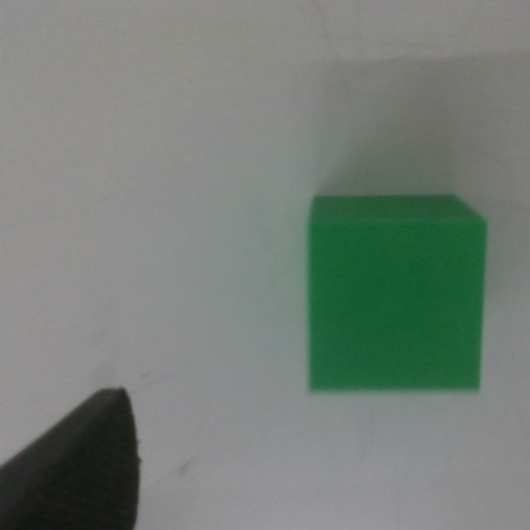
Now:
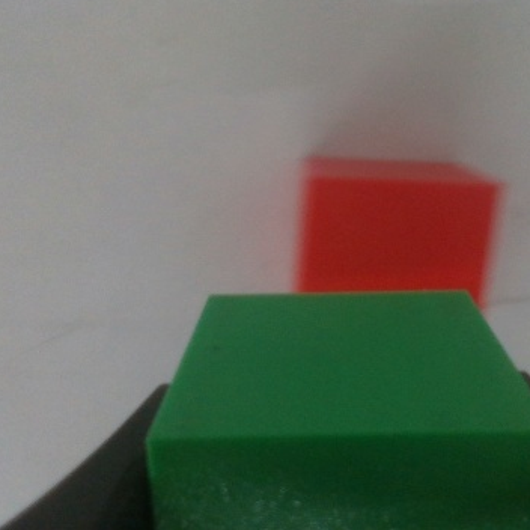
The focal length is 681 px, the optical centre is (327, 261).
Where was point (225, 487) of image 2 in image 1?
moved
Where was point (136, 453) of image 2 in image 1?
on the gripper
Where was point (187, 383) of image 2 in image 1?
on the gripper
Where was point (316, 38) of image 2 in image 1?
out of view
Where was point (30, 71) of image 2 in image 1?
out of view
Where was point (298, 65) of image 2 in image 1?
out of view
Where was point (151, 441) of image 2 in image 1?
on the gripper
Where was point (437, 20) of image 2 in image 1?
out of view
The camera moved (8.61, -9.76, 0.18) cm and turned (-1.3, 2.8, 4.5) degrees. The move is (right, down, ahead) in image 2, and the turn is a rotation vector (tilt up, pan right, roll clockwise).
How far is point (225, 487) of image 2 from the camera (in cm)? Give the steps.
In image 1: it moved, so can't triangulate
Depth by eye ≈ 9.0 cm
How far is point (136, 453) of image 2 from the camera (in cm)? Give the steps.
In image 1: it moves with the camera, so can't triangulate
Depth by eye ≈ 9.2 cm
